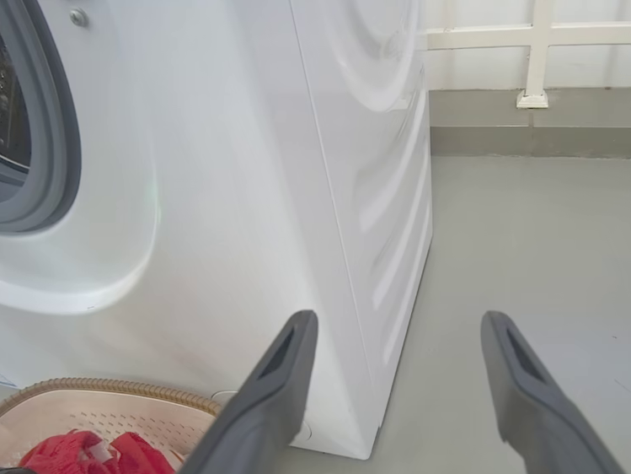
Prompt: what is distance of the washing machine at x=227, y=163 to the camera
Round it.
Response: 22 cm

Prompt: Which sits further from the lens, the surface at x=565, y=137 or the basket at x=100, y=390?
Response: The surface at x=565, y=137

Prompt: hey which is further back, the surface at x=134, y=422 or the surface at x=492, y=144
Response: The surface at x=492, y=144

